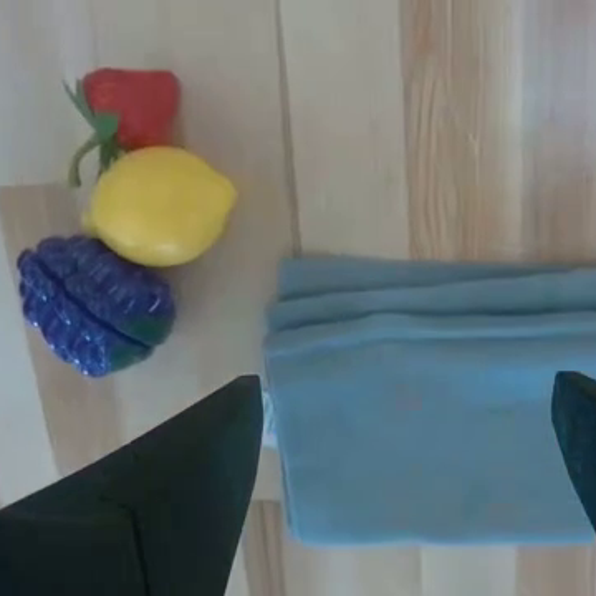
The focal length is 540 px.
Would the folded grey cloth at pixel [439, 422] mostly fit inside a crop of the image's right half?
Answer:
yes
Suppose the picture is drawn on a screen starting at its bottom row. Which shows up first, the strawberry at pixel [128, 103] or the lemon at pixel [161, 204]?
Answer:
the lemon
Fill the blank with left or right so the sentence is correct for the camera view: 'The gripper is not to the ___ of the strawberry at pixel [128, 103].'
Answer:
left
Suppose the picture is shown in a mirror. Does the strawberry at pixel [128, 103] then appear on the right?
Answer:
yes
